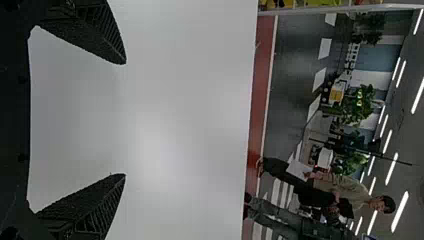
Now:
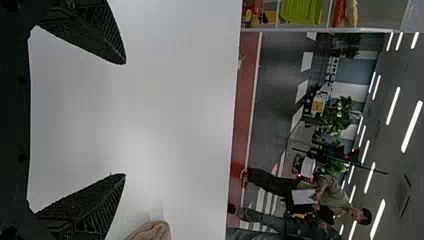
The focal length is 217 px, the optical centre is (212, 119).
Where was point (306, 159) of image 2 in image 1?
[323, 150]
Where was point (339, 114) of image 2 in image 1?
[359, 103]
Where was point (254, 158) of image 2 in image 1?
[269, 148]
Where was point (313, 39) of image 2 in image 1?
[332, 24]
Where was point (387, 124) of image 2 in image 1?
[412, 113]
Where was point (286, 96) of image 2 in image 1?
[302, 85]
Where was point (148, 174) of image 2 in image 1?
[168, 148]
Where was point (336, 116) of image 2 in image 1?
[356, 105]
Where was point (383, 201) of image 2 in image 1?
[406, 193]
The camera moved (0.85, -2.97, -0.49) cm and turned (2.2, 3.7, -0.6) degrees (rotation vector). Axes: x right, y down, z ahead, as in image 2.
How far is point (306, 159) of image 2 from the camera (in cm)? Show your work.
Same point in image 1: (323, 150)
Lens distortion: small
Without the rotation = (323, 150) rotated by (-2.2, -3.7, 0.6) degrees = (306, 159)
Shift in x = 306 − 306 = 0 px, too small to triangulate
Depth by eye ≈ 714.2 cm
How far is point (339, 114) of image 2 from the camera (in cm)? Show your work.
Same point in image 1: (359, 103)
Lens distortion: small
Without the rotation = (359, 103) rotated by (-2.2, -3.7, 0.6) degrees = (339, 113)
Shift in y = 113 − 114 = -1 px, too small to triangulate
Depth by eye ≈ 727.0 cm
